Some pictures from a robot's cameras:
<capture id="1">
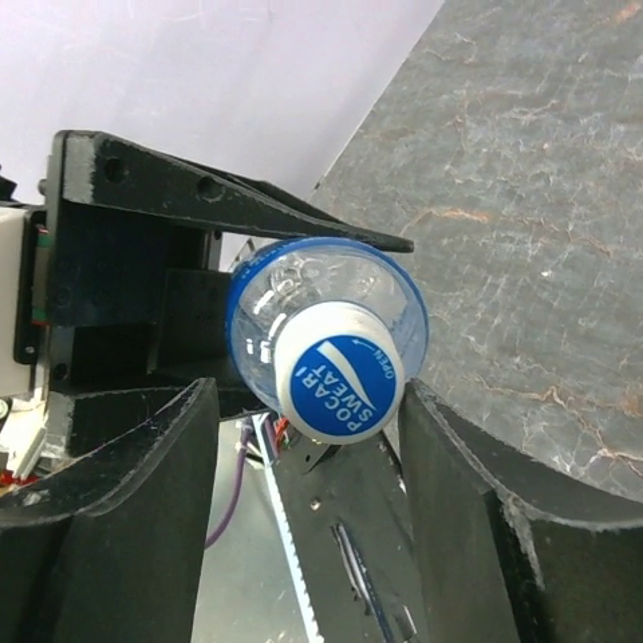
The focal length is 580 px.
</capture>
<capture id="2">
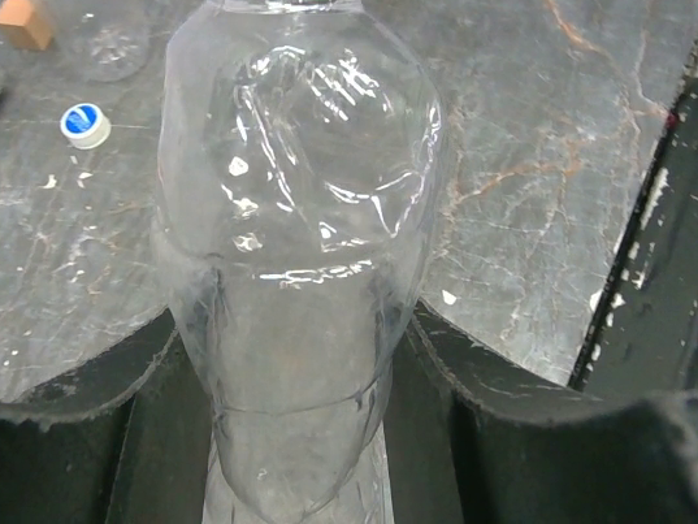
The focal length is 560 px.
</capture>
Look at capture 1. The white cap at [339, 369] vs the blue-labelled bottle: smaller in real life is the white cap.
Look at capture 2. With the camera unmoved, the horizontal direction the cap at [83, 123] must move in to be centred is right.
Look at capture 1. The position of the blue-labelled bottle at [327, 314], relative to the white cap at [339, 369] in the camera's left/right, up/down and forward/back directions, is 3 mm to the left, 12 mm up and 6 mm forward.
